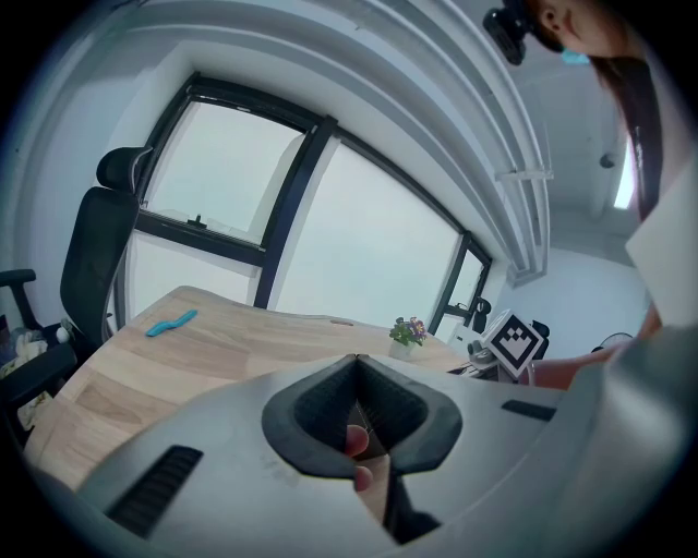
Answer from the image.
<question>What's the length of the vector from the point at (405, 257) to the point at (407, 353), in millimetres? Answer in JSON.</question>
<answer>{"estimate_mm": 854}</answer>
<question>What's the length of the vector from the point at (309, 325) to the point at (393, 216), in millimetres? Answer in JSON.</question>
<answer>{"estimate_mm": 979}</answer>
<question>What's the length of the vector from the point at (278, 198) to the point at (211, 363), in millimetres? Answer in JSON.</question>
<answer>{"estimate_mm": 778}</answer>
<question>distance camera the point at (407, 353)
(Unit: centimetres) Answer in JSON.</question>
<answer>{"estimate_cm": 64.3}</answer>
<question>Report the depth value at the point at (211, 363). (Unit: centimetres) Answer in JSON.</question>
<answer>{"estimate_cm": 25.4}</answer>
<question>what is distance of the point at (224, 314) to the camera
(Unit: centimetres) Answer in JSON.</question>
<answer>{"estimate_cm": 43.4}</answer>
